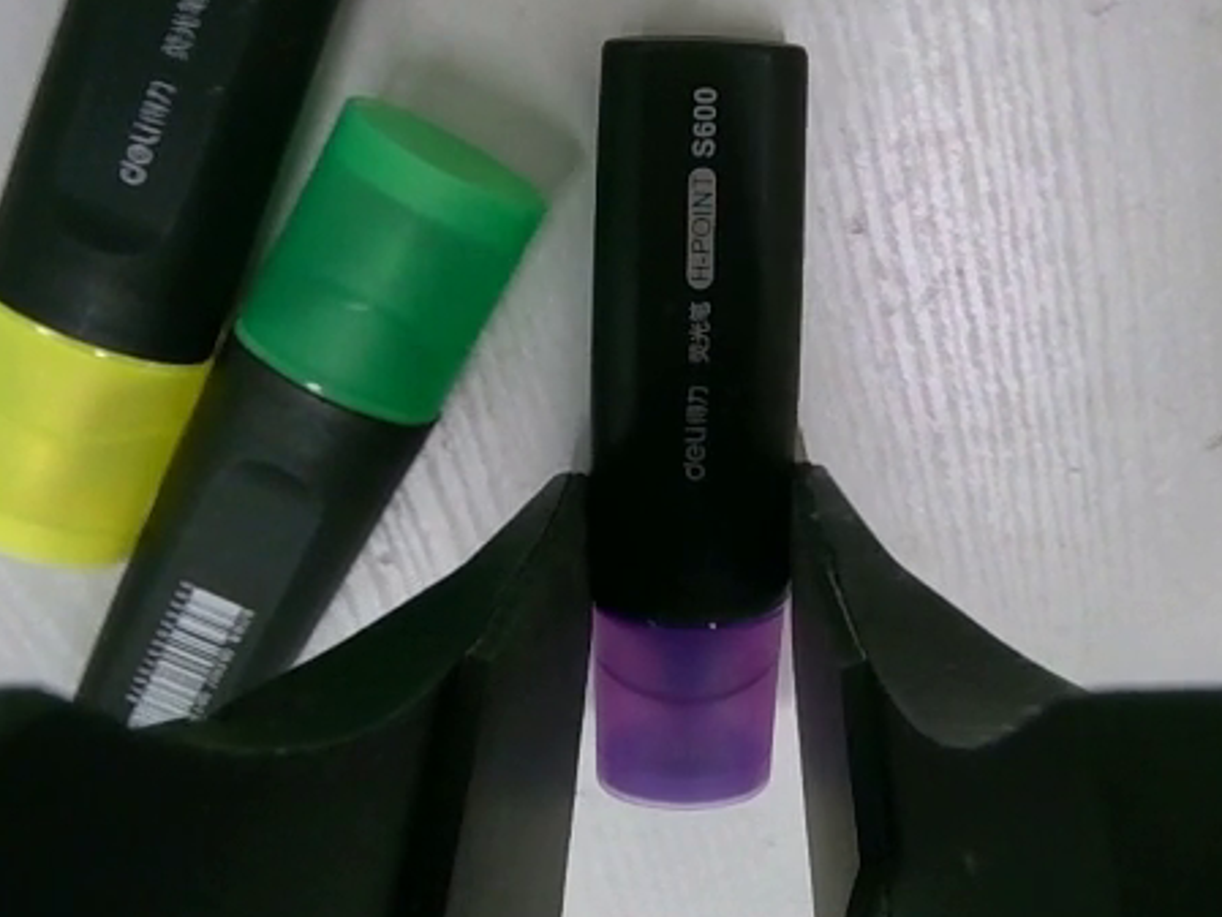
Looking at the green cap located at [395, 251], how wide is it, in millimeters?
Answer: 25
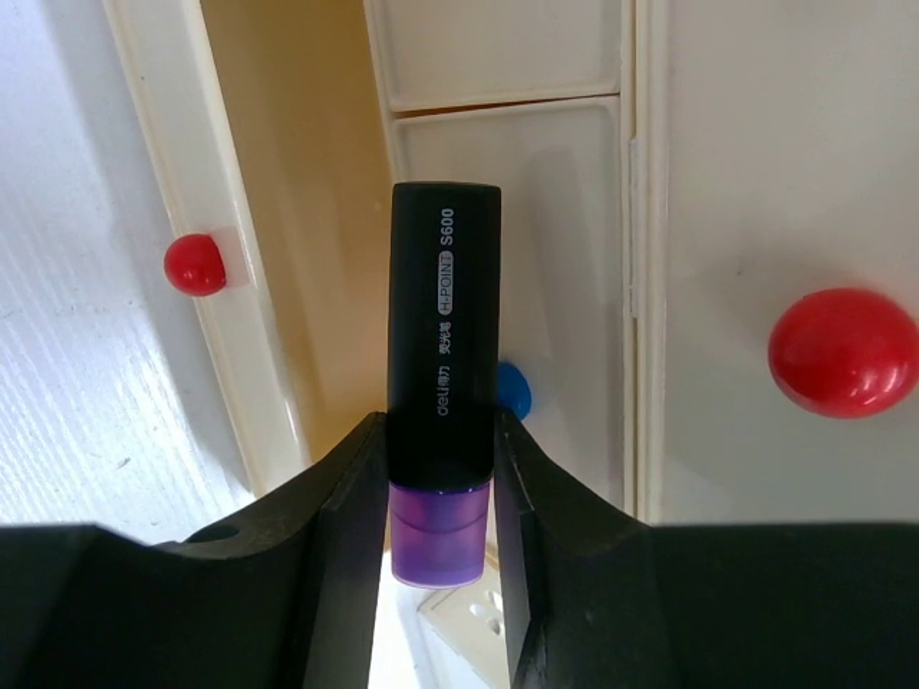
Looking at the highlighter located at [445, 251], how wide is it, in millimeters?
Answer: 25
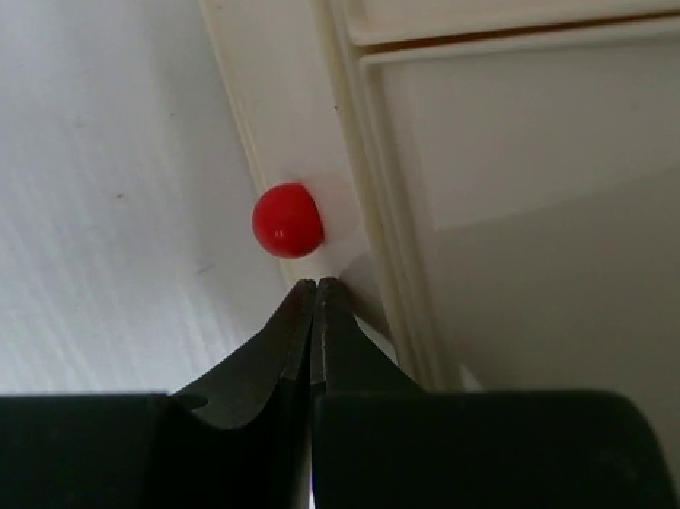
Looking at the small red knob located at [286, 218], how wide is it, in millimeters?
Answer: 16
